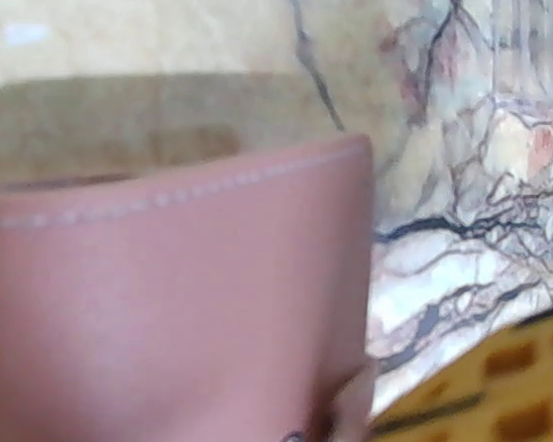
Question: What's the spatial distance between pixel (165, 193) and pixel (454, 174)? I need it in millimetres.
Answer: 142

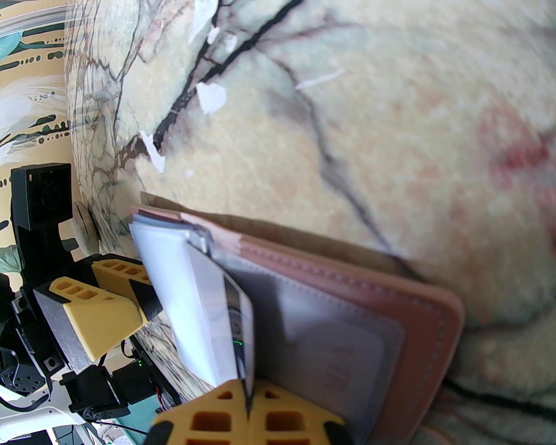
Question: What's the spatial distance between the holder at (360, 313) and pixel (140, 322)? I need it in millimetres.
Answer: 119

